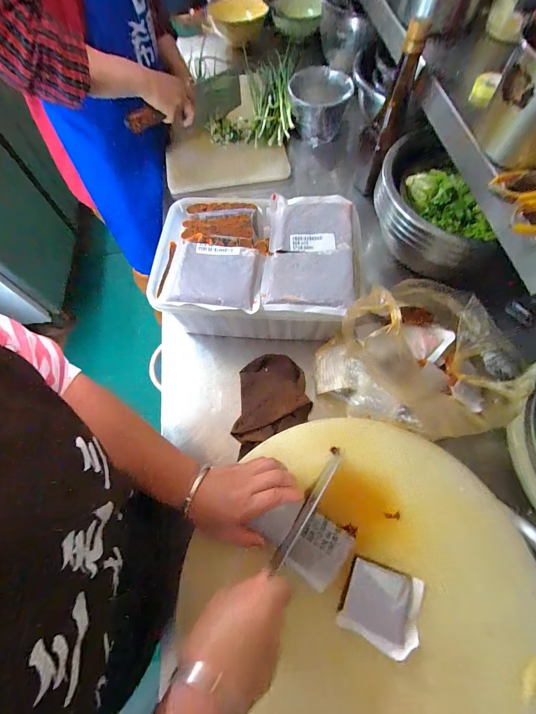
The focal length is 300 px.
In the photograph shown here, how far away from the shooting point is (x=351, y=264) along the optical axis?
434 millimetres

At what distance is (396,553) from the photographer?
35.4 centimetres

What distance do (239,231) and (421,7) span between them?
1.612 feet

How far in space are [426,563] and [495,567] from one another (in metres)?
0.07

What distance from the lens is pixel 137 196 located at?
0.87m

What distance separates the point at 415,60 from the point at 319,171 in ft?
1.21

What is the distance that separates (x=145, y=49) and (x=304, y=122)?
382 mm

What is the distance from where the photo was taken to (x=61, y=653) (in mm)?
159

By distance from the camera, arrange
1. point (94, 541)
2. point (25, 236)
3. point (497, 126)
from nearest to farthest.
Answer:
point (94, 541) < point (497, 126) < point (25, 236)

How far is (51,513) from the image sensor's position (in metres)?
0.20

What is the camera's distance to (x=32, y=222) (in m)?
1.51

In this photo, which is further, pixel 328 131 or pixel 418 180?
pixel 328 131

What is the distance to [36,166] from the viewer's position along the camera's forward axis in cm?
134.7

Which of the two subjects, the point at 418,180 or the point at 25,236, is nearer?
the point at 418,180

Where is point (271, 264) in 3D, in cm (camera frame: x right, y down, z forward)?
(0.6, -14.4, 46.0)

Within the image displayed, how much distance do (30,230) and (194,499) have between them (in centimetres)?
186.0

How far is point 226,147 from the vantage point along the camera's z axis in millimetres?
774

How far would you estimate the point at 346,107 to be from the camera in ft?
2.42

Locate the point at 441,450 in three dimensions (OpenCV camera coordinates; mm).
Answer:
(233, 126, 398)

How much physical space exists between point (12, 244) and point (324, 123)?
1676mm

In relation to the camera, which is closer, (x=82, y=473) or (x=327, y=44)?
(x=82, y=473)

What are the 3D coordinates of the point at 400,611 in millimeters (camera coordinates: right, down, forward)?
(143, 275, 320)

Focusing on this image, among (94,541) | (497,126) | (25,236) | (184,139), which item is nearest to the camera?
(94,541)
